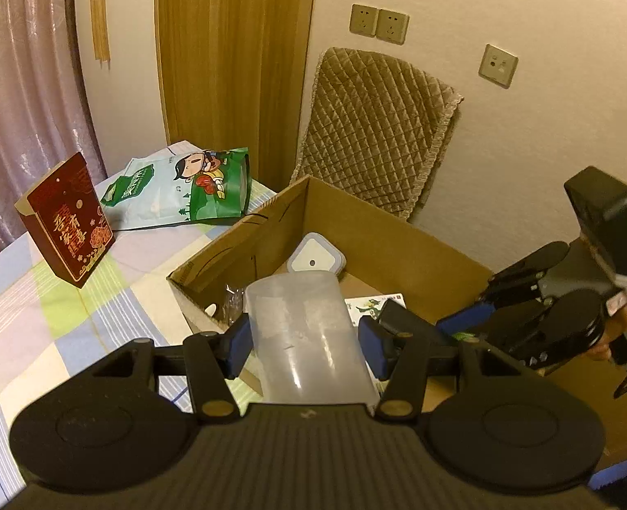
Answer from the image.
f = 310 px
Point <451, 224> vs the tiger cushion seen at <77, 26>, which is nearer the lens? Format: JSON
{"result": null}
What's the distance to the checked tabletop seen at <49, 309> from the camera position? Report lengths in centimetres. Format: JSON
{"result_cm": 32}
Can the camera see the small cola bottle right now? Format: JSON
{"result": false}
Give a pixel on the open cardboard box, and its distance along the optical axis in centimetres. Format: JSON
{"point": [397, 248], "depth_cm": 35}
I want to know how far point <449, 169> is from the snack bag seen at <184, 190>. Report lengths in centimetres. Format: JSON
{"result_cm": 69}
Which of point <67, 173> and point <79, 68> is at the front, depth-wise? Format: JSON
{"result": "point <67, 173>"}
